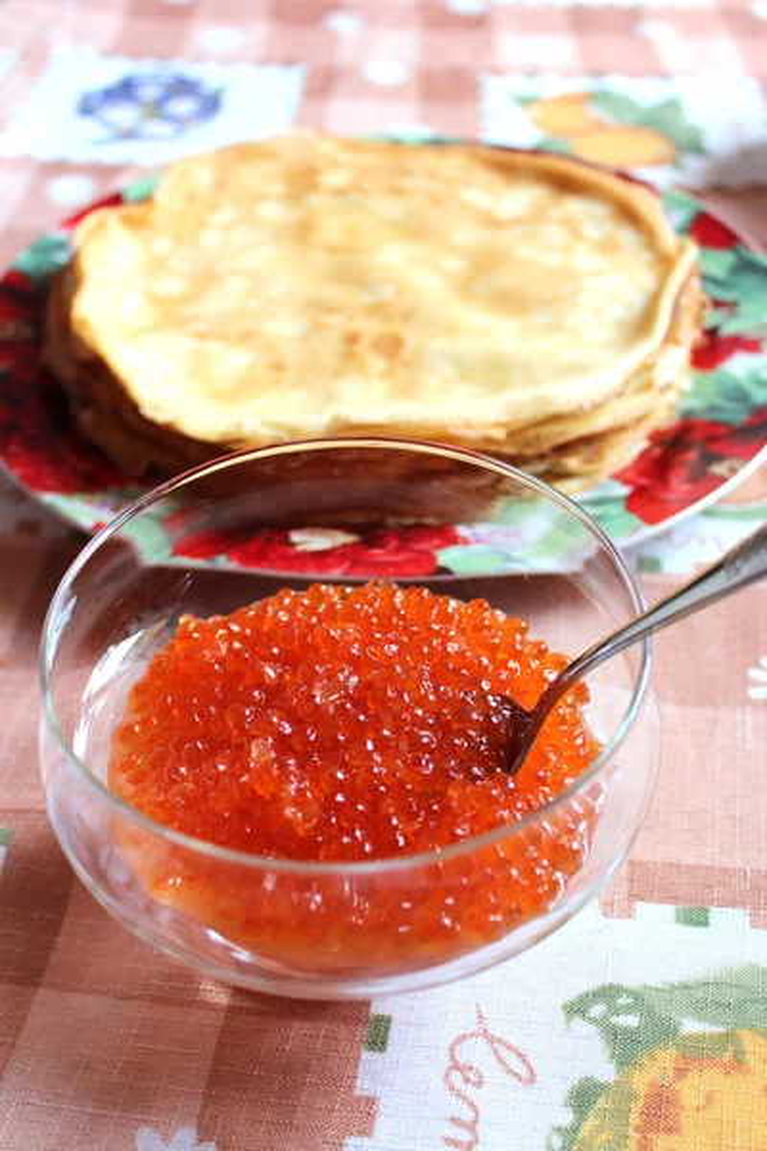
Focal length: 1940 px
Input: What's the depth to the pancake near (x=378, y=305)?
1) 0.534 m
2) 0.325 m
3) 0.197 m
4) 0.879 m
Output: 1
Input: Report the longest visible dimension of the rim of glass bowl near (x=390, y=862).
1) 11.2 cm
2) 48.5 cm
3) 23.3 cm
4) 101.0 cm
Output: 1
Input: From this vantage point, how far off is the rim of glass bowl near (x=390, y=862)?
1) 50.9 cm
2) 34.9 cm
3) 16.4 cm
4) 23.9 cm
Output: 2
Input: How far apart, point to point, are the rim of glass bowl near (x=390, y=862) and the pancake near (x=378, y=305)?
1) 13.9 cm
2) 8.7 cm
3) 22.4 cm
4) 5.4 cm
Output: 3
